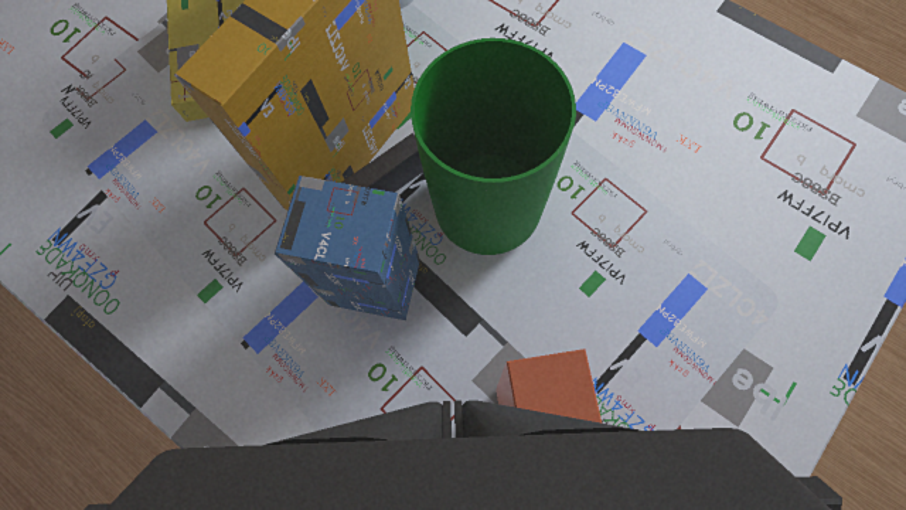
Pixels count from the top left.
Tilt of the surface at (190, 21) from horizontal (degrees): 0°
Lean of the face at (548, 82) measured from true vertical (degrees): 1°
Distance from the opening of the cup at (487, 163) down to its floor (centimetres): 12.6 centimeters
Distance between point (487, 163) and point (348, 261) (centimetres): 17.6 centimeters
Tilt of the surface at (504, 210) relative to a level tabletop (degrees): 89°
